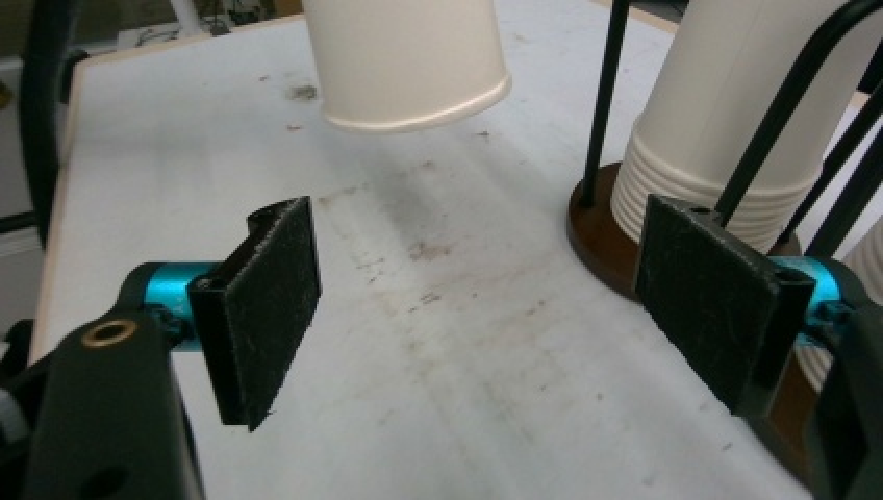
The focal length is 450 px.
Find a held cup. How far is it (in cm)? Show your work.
Position in the image: (411, 53)
Edge pixels: (317, 66), (505, 66)
Size in the image = 505 - 317 = 188 px
True size: about 6.7 cm
Depth = focal length * true size / size in the image = 450 * 6.7 / 188 = 16.0 cm
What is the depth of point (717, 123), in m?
0.16
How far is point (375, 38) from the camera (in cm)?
14.6
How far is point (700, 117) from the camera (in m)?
0.17
